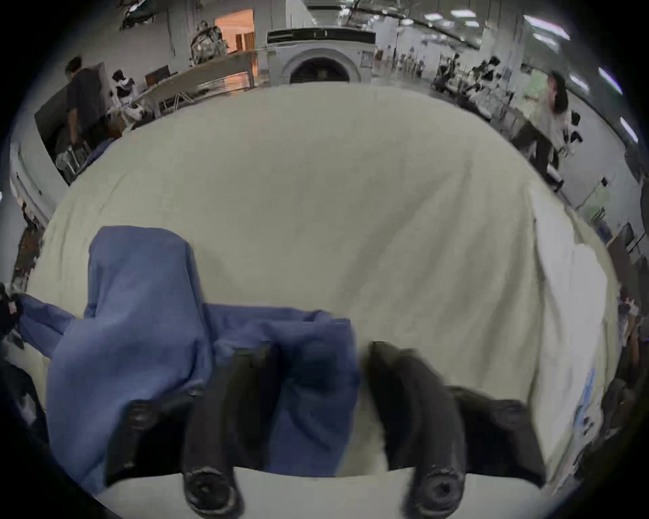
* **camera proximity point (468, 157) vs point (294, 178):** point (294, 178)
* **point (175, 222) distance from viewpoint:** 14 centimetres
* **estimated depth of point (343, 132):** 21 centimetres
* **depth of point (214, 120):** 25 centimetres
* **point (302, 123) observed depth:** 22 centimetres
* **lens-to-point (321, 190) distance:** 16 centimetres
